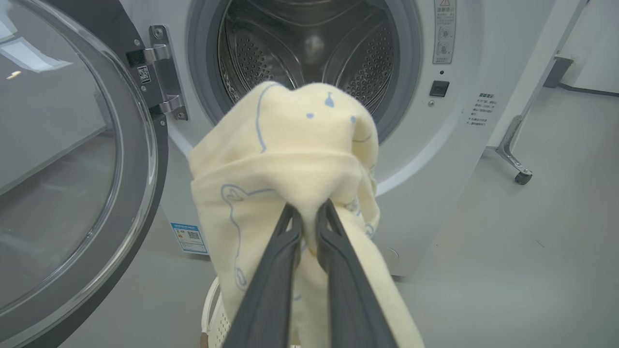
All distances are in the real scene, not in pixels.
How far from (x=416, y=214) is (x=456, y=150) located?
14.5 cm

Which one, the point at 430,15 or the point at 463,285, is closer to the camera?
the point at 430,15

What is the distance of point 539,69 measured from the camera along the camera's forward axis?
0.867m

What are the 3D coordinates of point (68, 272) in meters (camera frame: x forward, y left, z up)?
(0.234, 0.252, -0.108)

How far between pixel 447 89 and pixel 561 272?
0.714 metres

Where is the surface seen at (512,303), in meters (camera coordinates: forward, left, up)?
(0.545, -0.485, -0.323)

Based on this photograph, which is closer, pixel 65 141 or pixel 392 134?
pixel 65 141

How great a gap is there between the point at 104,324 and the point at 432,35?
2.554 ft

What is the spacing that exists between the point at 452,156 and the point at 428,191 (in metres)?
0.075

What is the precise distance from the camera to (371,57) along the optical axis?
14.35 inches

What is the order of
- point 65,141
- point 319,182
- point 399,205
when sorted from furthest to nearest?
point 399,205 → point 65,141 → point 319,182

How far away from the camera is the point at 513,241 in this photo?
708 mm

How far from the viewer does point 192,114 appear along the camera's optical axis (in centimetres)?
38.8

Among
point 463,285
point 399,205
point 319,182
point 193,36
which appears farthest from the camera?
point 463,285

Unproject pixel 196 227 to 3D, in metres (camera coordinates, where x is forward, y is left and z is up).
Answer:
(0.527, 0.253, -0.132)

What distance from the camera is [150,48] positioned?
0.325 metres

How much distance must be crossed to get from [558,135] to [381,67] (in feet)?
5.638

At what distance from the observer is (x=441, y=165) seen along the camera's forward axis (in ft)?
1.249

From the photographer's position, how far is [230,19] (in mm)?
358

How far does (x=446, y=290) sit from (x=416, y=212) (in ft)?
0.920

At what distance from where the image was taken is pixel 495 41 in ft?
0.909

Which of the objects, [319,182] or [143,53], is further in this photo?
[143,53]

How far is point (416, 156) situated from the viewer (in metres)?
0.390
